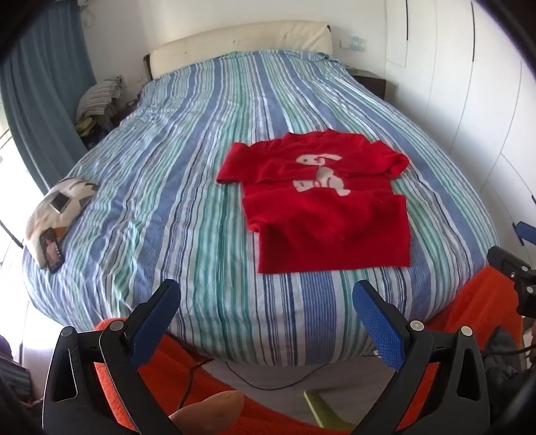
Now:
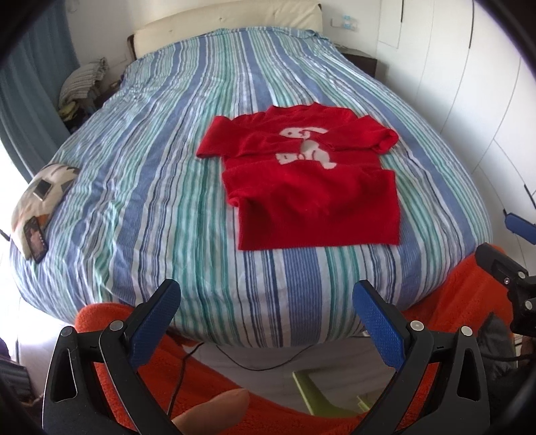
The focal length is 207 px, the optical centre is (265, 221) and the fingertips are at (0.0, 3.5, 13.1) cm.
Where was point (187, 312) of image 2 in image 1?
[205, 331]
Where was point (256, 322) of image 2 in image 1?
[272, 341]
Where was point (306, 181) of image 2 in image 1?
[322, 208]
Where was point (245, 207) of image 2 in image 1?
[265, 233]
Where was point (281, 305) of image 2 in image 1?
[297, 325]
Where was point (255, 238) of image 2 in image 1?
[274, 262]
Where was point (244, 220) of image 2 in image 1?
[264, 245]
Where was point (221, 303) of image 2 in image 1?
[240, 323]
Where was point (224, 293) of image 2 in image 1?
[243, 314]
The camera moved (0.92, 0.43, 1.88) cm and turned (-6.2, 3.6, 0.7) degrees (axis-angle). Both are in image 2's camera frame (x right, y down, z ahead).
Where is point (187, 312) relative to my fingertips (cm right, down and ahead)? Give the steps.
In image 1: (205, 331)
Lens distortion: too large to triangulate
Depth by eye ~ 25.6 cm
Right of the camera ~ -11.0 cm
Down from the camera ~ 12.9 cm
Offset = (right, down, depth) - fingertips = (-11.0, 12.9, 25.6) - (0.0, 3.5, 13.1) = (-11.0, 9.4, 12.5) cm
Is that point where the fingertips would close? no
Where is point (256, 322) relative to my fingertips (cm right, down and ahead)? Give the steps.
In image 1: (272, 341)
Lens distortion: too large to triangulate
Depth by eye ~ 25.0 cm
Right of the camera ~ -1.2 cm
Down from the camera ~ 13.4 cm
Offset = (right, down, depth) - fingertips = (-1.2, 13.4, 25.0) - (0.0, 3.5, 13.1) = (-1.2, 9.9, 11.9) cm
Is that point where the fingertips would close? no
